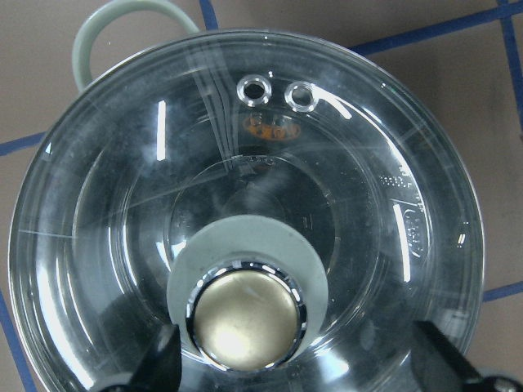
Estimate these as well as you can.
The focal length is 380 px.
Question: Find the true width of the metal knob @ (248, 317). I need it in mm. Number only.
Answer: 39

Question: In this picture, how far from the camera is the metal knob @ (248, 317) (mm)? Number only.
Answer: 138

